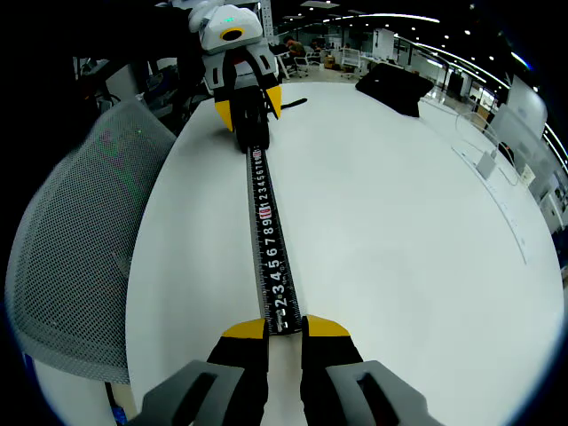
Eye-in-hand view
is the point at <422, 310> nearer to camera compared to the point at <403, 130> yes
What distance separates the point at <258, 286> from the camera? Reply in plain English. I'd estimate 144 millimetres.
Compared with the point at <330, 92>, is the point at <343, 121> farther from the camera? no
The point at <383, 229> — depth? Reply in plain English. Its depth is about 166 millimetres.
